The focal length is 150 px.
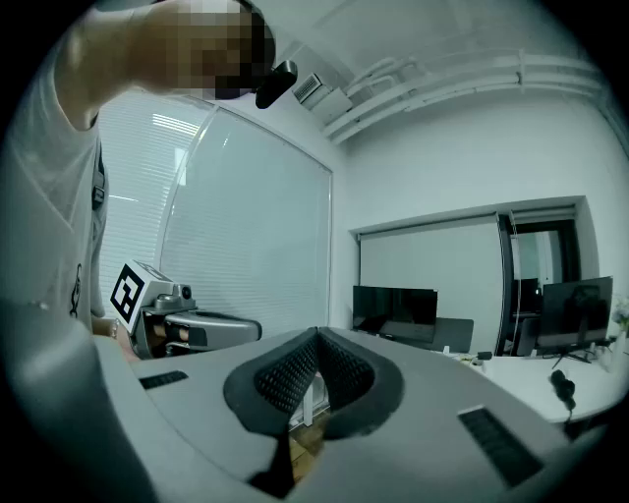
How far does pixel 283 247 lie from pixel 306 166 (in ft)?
2.736

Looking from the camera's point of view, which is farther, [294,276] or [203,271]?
[294,276]

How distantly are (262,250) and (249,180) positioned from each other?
51.4 cm

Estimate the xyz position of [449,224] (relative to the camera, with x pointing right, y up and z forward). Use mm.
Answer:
(1160, 254, 1043)

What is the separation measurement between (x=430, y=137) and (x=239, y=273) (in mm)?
2099

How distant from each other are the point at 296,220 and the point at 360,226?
2.309 feet

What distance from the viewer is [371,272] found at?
1545 millimetres

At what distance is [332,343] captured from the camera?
89 millimetres

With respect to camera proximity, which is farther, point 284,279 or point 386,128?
point 386,128

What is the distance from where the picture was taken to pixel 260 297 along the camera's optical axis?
95.4 cm

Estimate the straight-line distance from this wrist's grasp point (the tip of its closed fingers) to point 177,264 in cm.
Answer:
91.9

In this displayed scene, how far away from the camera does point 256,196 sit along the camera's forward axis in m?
0.984

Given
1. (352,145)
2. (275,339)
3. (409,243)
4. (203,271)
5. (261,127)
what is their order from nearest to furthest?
(275,339) → (203,271) → (261,127) → (409,243) → (352,145)

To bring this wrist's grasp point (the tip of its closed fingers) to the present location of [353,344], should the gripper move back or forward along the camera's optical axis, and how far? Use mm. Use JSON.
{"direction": "back", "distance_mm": 25}

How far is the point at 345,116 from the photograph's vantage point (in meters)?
1.244

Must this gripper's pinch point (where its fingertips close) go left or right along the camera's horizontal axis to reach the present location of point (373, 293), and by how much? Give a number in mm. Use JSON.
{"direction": "right", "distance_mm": 461}

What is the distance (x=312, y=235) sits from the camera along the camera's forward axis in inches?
51.49

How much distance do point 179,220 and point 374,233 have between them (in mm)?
1675

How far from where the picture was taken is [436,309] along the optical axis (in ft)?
2.645

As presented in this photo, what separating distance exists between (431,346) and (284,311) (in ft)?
3.782

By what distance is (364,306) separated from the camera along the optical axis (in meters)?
1.175

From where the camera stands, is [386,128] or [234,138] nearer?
[234,138]

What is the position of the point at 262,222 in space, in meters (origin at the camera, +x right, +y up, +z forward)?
(-0.383, 0.219, 1.011)

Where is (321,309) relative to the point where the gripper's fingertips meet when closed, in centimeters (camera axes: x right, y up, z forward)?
(5.1, -46.1, 120.1)

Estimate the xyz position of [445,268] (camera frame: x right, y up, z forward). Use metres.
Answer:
(1.089, -0.129, 1.033)

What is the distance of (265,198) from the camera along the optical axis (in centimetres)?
103.5

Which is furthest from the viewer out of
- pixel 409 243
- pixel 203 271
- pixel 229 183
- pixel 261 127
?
pixel 409 243
